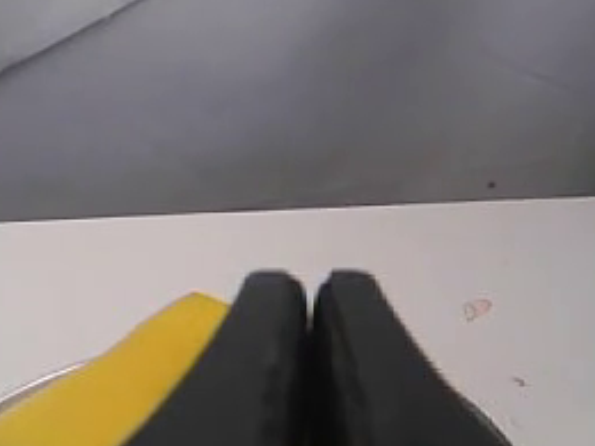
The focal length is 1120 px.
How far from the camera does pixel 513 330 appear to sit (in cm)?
58.6

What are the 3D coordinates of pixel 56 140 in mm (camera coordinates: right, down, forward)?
(-205, -70, 953)

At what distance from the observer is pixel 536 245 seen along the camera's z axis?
0.672m

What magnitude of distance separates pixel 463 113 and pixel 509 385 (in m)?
0.419

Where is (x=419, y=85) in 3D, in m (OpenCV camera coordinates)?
(0.100, -0.112, 0.916)

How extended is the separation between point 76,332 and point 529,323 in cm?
23.8

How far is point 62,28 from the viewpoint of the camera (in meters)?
0.899

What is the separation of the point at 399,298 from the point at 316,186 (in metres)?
0.354

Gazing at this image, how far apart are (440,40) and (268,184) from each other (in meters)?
0.194

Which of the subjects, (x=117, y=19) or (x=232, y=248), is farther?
(x=117, y=19)

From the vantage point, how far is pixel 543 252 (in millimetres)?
662

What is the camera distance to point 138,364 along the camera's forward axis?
45.7 cm

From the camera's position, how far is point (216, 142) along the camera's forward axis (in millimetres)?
950

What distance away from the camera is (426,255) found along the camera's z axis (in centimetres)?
66.8

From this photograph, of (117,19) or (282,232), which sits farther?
(117,19)

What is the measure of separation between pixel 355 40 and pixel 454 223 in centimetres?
24.9

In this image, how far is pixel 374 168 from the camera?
955mm

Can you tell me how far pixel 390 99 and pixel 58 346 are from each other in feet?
1.364

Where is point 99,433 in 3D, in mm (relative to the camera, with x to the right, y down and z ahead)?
(-71, 75, 418)

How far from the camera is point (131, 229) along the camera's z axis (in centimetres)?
72.5
